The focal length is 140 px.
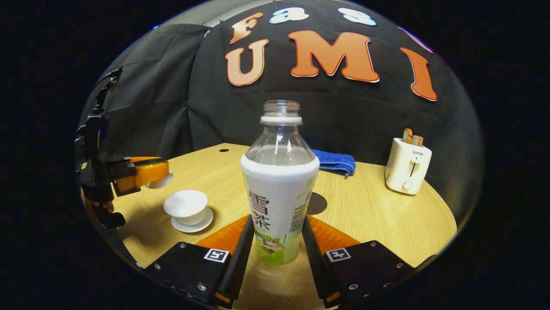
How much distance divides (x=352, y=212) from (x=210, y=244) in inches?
10.64

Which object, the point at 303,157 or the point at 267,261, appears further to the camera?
the point at 267,261

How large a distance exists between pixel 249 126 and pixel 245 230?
0.635m

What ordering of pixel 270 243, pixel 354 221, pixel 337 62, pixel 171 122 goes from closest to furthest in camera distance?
1. pixel 270 243
2. pixel 354 221
3. pixel 337 62
4. pixel 171 122

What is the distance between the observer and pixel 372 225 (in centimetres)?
19.1

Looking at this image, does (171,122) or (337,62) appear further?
(171,122)

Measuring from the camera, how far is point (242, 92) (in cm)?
60.9

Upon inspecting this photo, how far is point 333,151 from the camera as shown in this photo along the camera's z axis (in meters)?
0.531

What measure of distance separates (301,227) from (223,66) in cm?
90.1

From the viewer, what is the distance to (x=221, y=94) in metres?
0.677

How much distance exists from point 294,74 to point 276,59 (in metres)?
0.131

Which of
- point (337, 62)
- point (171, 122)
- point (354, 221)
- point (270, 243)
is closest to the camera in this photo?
point (270, 243)

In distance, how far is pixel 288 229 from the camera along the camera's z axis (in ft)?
0.324

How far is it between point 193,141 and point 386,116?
1.193 metres

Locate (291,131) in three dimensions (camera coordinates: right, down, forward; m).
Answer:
(0.010, -0.020, 0.089)

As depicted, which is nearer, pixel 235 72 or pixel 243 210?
pixel 243 210

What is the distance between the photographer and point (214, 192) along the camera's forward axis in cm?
31.8

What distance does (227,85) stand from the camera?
636mm

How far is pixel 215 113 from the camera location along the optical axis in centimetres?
74.9

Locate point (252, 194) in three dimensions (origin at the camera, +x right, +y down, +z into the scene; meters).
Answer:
(-0.016, 0.028, 0.091)

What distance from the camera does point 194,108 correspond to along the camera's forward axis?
0.824 metres

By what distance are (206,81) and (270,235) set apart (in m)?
0.970

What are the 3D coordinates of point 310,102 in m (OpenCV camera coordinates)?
(0.132, -0.250, 0.492)
